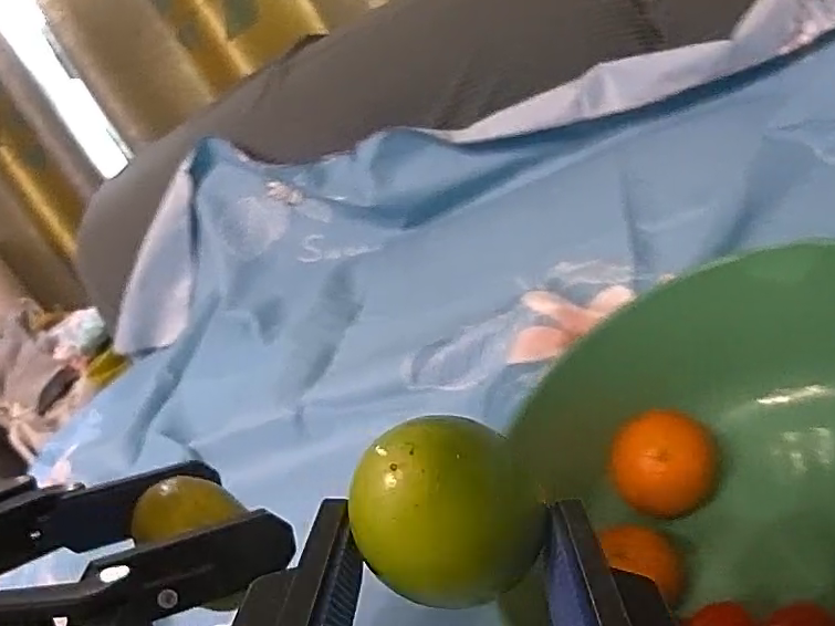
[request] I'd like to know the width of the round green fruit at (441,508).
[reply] around 29 mm
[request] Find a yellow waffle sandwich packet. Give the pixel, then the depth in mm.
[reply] not in this picture
